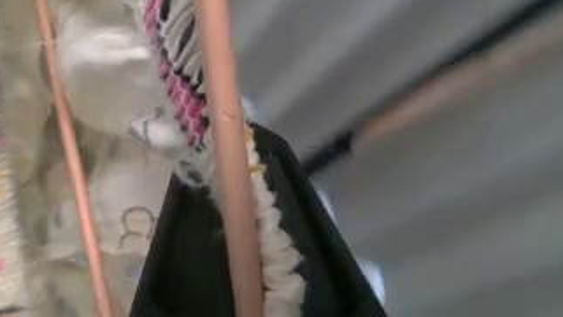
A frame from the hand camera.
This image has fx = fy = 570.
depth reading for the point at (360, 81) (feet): 4
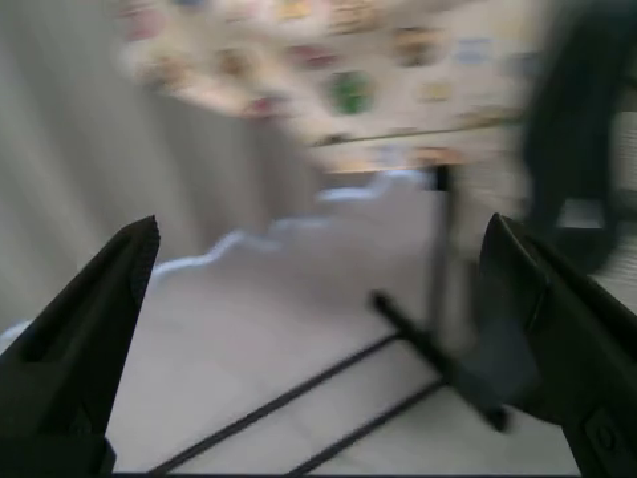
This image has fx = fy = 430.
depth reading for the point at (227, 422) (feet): 3
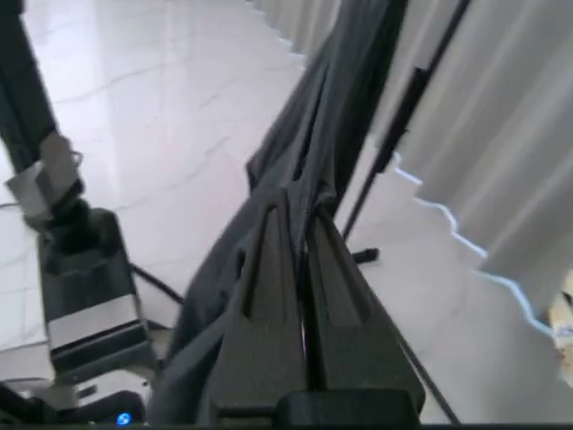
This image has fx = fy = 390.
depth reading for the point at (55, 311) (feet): 2
